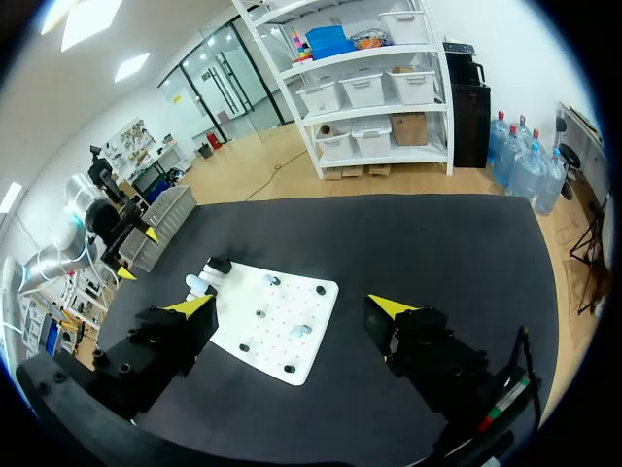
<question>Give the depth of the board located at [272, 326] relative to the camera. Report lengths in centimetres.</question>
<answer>approximately 27.6 cm</answer>
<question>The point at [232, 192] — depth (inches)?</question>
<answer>approximately 92.8 in</answer>
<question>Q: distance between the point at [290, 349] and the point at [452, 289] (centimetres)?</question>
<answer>approximately 23.3 cm</answer>
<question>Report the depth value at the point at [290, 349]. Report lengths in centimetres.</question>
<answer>approximately 24.2 cm</answer>
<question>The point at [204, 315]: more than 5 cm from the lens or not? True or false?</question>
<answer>true</answer>
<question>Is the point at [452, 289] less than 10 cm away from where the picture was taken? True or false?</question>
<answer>false</answer>
